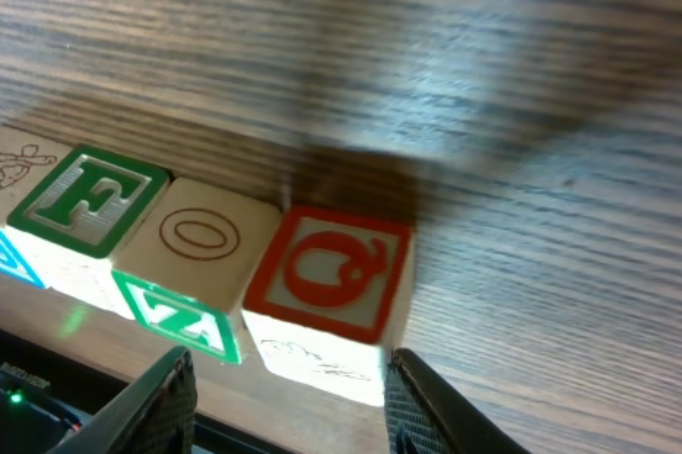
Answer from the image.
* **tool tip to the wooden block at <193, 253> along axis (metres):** 0.020
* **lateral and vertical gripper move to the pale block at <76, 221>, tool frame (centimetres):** left by 5.0, then up by 2.0
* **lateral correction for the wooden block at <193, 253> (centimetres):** left by 2.1
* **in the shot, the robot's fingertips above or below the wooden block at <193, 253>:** below
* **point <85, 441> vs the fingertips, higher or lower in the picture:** lower
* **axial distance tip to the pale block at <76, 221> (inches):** 1.1
